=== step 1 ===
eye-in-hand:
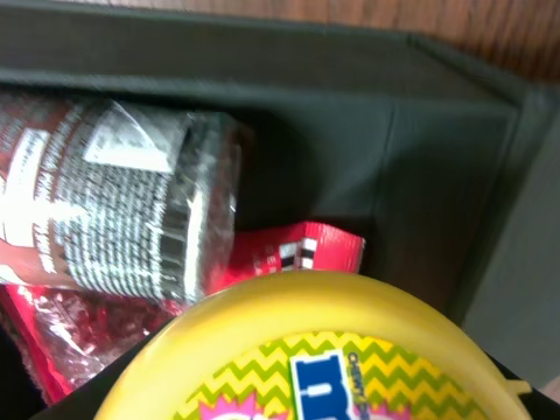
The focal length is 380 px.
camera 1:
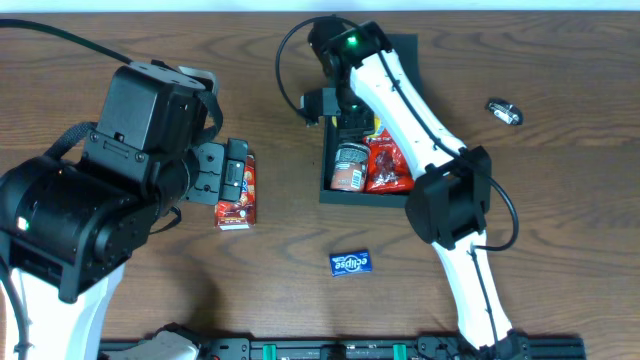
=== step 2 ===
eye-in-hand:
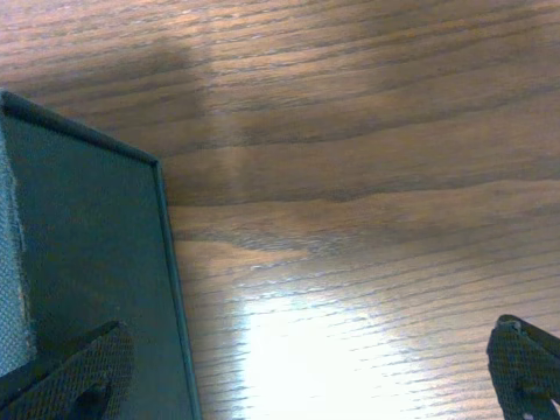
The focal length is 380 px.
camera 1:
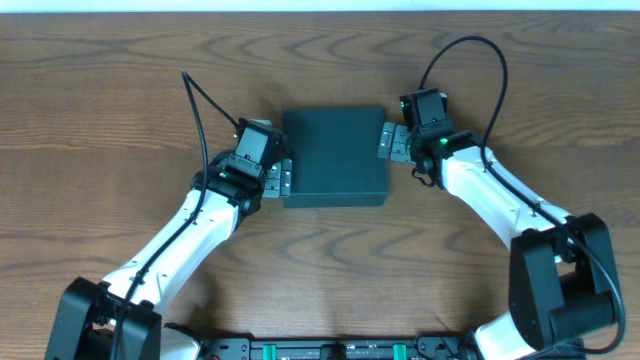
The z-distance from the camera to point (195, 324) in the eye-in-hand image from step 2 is 165 mm.
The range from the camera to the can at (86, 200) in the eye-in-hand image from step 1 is 105 mm.
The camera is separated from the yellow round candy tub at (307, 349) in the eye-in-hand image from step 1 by 60 mm.
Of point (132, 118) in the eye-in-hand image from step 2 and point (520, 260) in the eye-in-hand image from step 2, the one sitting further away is point (132, 118) in the eye-in-hand image from step 2.
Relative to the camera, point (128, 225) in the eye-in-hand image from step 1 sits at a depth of 106 mm.
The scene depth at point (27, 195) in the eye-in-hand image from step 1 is 103 mm.
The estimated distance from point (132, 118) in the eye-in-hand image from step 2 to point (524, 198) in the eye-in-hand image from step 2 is 173 mm.
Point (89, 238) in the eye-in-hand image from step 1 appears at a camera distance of 107 mm.
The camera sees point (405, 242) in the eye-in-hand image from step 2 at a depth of 155 mm.
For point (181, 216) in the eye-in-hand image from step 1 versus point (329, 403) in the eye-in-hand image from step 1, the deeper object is point (181, 216) in the eye-in-hand image from step 1.
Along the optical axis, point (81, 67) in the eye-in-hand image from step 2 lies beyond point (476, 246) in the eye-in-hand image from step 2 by 27 mm.
